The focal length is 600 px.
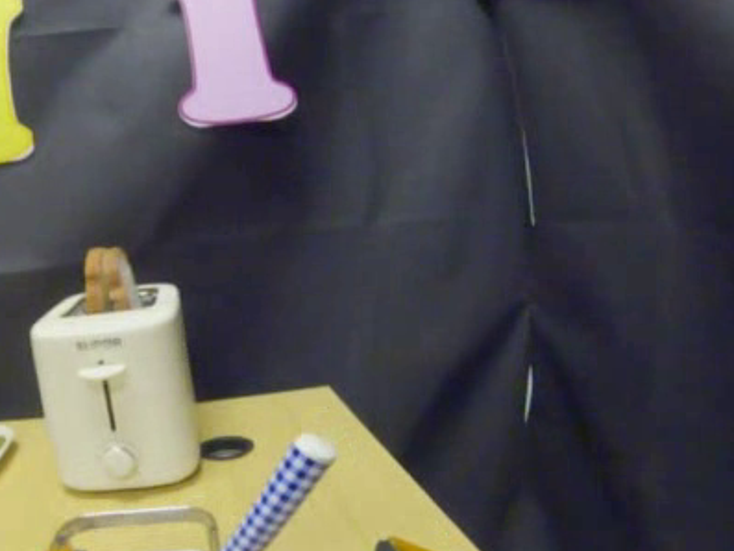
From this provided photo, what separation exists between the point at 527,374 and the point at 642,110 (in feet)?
1.664

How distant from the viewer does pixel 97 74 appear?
72.1cm

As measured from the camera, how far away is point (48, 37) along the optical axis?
0.692m

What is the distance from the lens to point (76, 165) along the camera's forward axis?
716 mm

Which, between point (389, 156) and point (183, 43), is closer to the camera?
point (183, 43)

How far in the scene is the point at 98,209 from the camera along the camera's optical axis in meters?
0.729

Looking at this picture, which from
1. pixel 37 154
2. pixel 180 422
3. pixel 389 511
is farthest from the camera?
pixel 37 154

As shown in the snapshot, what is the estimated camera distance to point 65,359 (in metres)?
0.410

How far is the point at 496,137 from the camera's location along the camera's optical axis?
895mm

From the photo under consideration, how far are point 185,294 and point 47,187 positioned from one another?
0.255m

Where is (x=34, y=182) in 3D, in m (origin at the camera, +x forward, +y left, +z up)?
(0.693, 0.430, 0.152)

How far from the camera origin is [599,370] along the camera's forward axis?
78.9cm

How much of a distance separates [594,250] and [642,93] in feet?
0.838

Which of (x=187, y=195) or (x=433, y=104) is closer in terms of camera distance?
(x=187, y=195)

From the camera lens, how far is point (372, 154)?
0.873 meters

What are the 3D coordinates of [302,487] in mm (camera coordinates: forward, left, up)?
(176, 18, -76)

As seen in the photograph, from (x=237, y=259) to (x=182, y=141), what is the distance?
0.670ft
